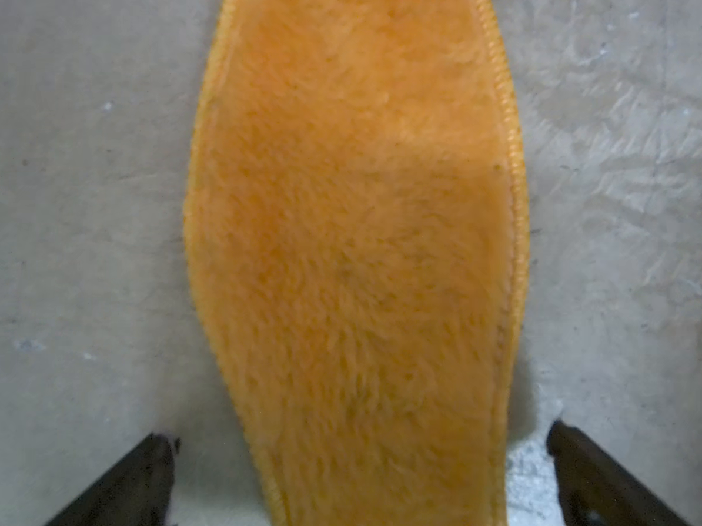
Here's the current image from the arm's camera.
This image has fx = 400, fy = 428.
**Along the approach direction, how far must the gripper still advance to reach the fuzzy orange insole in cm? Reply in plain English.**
The fuzzy orange insole: 1.7 cm.

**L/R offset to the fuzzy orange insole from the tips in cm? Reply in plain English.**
About 0.3 cm left.

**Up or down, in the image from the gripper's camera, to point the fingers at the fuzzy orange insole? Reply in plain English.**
Needs to go up.

